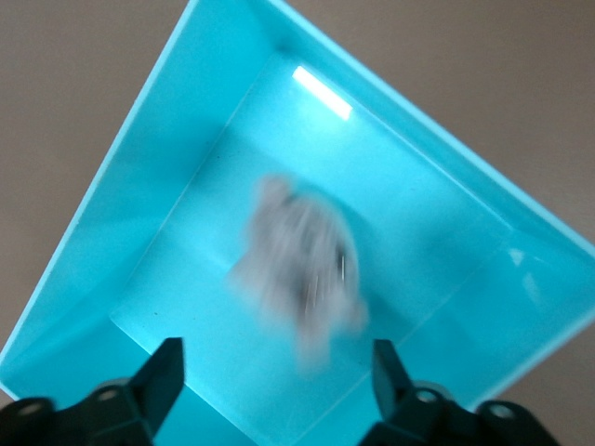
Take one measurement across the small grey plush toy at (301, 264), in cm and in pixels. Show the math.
Real size ≈ 13.0 cm
Edge pixels: (255, 211), (358, 330)
Size in pixels = sqrt((358 - 255)^2 + (330 - 211)^2) = 157 px
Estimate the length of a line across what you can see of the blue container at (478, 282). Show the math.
Real size ≈ 24.6 cm
Edge pixels: (97, 172), (503, 388)
Size in pixels = sqrt((503 - 97)^2 + (388 - 172)^2) = 460 px
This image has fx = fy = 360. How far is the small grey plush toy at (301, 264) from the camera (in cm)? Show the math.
Distance from the camera = focal length * real size / size in pixels = 360 * 13.0 / 157 = 29.8 cm
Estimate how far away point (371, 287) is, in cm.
29.1
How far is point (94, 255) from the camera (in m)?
0.26
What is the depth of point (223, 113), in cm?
26.6
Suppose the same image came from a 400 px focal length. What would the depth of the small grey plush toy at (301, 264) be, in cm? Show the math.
Distance from the camera = focal length * real size / size in pixels = 400 * 13.0 / 157 = 33.1 cm
